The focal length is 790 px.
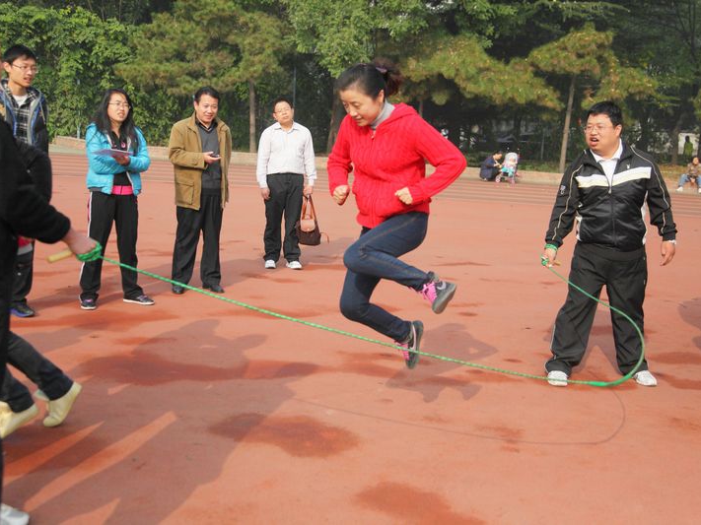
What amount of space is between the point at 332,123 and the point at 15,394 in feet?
96.6

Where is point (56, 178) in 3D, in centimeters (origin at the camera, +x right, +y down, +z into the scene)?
(-775, -221, 2106)

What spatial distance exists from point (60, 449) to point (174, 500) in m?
0.85

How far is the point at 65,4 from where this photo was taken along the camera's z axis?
115ft

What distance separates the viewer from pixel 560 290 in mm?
9323

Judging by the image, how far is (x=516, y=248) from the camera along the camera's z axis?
500 inches

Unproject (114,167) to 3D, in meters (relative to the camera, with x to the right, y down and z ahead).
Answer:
(-2.17, -0.87, 7.35)

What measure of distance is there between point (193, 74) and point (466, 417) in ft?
94.9

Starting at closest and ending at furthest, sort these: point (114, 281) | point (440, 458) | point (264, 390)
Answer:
point (440, 458), point (264, 390), point (114, 281)

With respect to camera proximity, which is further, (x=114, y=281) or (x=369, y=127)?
(x=114, y=281)

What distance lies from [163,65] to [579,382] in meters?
28.5

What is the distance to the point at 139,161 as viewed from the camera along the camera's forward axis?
747 centimetres

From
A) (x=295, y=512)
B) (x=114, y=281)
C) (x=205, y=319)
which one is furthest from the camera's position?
(x=114, y=281)

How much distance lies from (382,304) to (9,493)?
5.03 meters

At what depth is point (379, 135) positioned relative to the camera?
4741mm

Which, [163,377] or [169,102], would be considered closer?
[163,377]

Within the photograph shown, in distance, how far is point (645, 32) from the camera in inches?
1356

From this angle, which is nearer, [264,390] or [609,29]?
[264,390]

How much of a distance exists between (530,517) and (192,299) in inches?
199

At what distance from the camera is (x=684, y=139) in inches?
1583

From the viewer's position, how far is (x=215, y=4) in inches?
1193

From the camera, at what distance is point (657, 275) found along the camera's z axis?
34.7 feet

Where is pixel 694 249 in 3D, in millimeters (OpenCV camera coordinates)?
(5996, -223, 13782)
